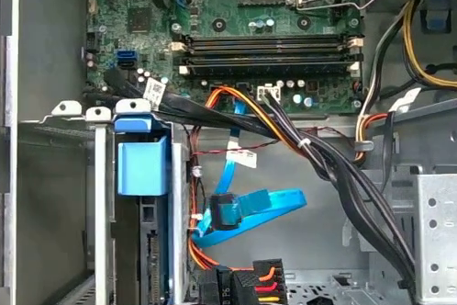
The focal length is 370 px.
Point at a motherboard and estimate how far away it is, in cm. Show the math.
Location: (199, 8)
Endpoints: (88, 11), (361, 18)
Size in the image = √((361 − 88)² + (18 − 11)²) = 273 px
True size ≈ 24.2 cm
Distance from the camera = focal length × true size ÷ size in the image = 370 × 24.2 ÷ 273 = 32.8 cm
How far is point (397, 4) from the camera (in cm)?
31.2
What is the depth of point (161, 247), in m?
0.189
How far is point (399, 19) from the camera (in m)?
0.306
